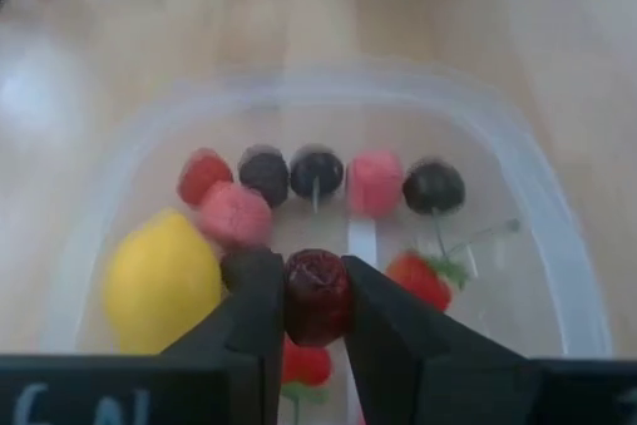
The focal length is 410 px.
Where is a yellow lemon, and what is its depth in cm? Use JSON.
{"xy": [163, 270], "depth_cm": 14.4}
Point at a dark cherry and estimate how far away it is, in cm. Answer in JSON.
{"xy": [319, 305], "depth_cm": 9.1}
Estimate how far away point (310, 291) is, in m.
0.092
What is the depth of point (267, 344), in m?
0.064
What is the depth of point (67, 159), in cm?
23.9
